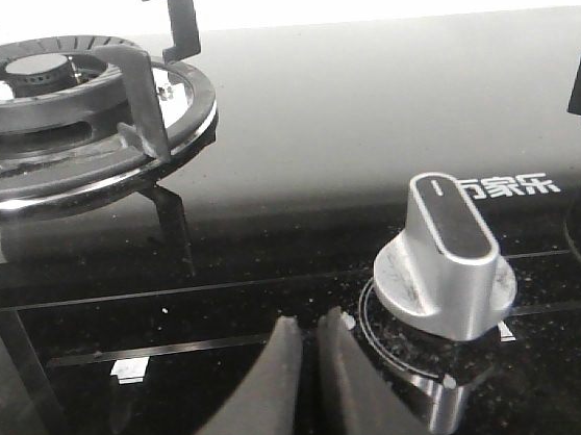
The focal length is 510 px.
What's the actual width across the silver knob? Tell me briefly. I'd put it at 3.8 centimeters.
Based on this photo, what's the distance between the silver knob @ (447, 259) and the black pan support @ (71, 105)? Tell me briefly. Approximately 22.7 centimeters.
Let me know the depth of the silver knob. Tell me briefly. Close to 13.0 centimeters.
